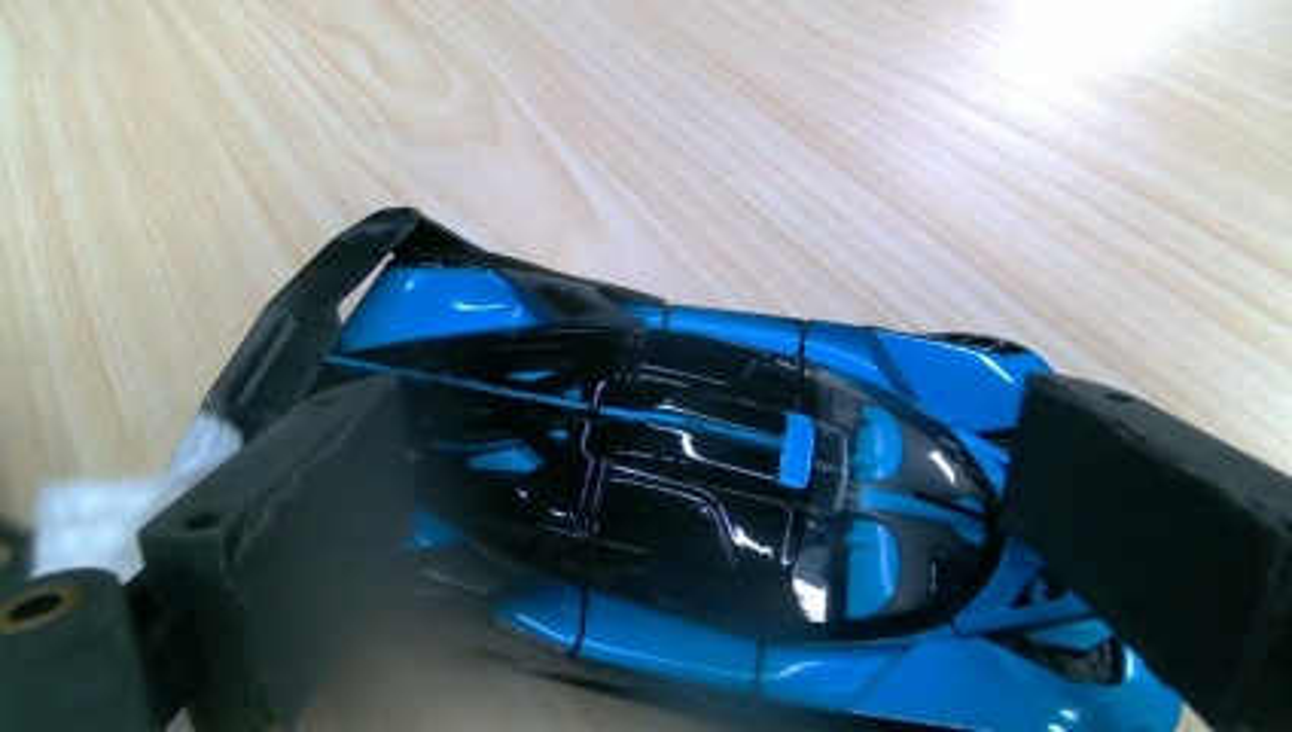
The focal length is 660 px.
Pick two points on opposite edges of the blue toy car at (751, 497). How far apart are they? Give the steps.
Physical size ≈ 6.0 cm
Edges: (710, 689), (791, 319)
Size in the image = √((791 − 710)² + (689 − 319)²) = 379 px
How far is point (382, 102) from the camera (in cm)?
19.8
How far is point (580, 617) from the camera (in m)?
0.089
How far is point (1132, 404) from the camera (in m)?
0.076
